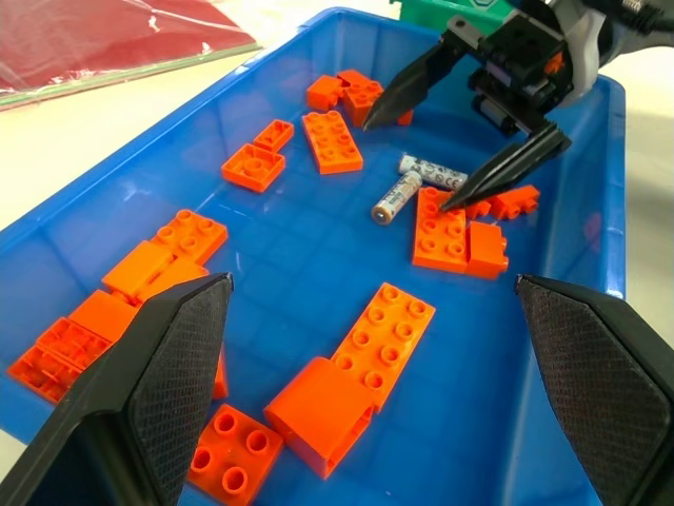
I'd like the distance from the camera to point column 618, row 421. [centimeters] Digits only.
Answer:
6.4
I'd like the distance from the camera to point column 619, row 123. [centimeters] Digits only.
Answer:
25.4
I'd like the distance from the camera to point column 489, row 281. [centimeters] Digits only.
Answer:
23.5
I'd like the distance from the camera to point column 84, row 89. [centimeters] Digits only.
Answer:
34.8
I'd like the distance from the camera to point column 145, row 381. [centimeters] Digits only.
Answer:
6.0
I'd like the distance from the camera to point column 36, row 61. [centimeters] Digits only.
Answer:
33.4
